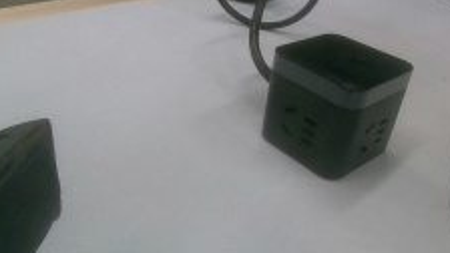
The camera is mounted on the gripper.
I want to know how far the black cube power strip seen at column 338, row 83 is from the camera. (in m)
0.212 metres
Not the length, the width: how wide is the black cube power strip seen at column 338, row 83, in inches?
2.9 inches
